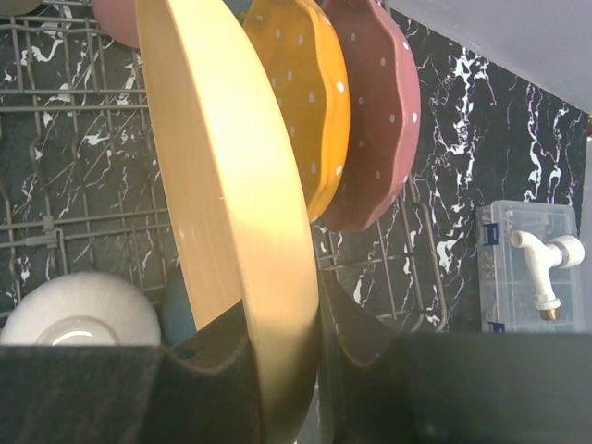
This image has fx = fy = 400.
Prompt: Checking: how far is the spot at pixel column 534, row 187 from my camera right now? Roughly is fine. Reply in plain English.
Response: Around 560 mm.

Prompt: What's the distance to the spot at pixel column 103, row 184 from the camera position? Roughly is fine. Reply in plain English.
Response: Roughly 368 mm from the viewpoint.

Prompt: How much distance separates the camera from the spot at pixel column 21, row 104? Roughly is fine. Reply in plain English.
Response: 352 mm from the camera.

Prompt: What's the distance to the spot at pixel column 436, row 111 from the camera position? Roughly is fine. Reply in plain English.
Response: Roughly 515 mm from the viewpoint.

Prompt: How far back from the lens is the spot at pixel column 499, row 310? Roughly is fine. Reply in plain English.
Response: Approximately 466 mm.

